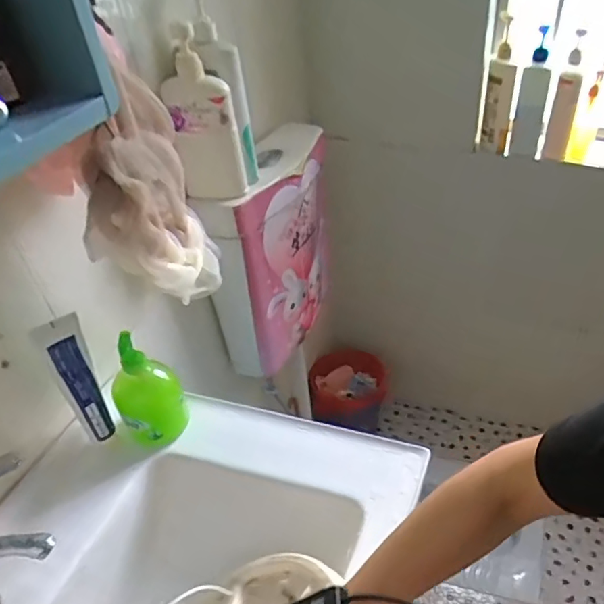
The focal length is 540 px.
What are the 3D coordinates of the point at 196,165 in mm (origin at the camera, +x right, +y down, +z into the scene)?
(-153, -196, 901)

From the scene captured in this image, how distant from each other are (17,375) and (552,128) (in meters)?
1.069

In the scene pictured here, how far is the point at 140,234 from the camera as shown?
62.6 cm

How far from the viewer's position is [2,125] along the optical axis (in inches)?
19.85

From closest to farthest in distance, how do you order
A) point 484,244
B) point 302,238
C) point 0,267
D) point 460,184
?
point 0,267, point 302,238, point 460,184, point 484,244

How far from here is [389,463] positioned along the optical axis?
2.242 feet

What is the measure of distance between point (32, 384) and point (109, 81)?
35.1 centimetres

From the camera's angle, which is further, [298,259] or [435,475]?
[435,475]

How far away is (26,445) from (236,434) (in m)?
0.243

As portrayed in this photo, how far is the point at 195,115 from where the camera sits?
0.856 m

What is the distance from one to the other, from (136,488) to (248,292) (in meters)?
0.421

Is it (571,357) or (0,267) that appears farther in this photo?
(571,357)

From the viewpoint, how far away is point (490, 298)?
149.8cm

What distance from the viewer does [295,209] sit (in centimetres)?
104.1

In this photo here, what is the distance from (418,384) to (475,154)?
2.434 ft

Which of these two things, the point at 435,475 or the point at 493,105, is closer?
the point at 493,105

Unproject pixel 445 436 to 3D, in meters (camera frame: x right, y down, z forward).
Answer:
(0.466, 0.437, 1.662)

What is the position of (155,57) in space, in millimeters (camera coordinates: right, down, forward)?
(-197, -331, 869)

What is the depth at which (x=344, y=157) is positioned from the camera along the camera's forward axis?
4.548 ft

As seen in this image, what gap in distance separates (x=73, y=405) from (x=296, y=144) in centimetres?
61.9

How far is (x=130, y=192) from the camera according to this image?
1.921ft

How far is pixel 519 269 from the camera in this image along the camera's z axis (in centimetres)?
142.2

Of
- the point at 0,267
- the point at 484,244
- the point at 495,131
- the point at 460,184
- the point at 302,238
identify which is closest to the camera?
the point at 0,267
